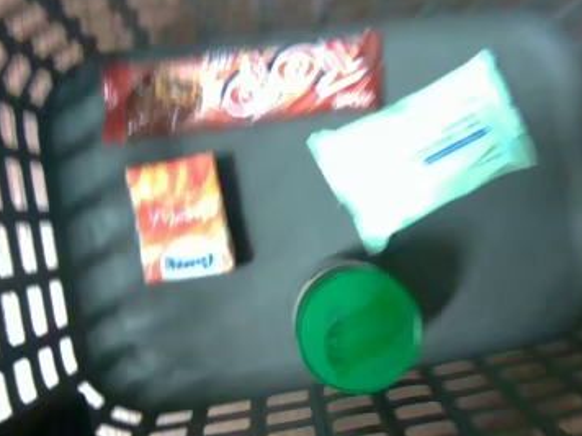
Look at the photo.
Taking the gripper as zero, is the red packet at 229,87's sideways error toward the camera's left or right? left
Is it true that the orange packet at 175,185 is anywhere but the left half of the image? no
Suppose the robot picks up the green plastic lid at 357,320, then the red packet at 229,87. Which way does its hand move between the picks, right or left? left
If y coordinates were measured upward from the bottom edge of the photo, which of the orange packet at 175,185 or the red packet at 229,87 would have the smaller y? the orange packet
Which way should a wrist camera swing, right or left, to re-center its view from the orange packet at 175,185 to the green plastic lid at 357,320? right
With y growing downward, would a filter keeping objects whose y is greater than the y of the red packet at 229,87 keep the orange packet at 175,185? yes
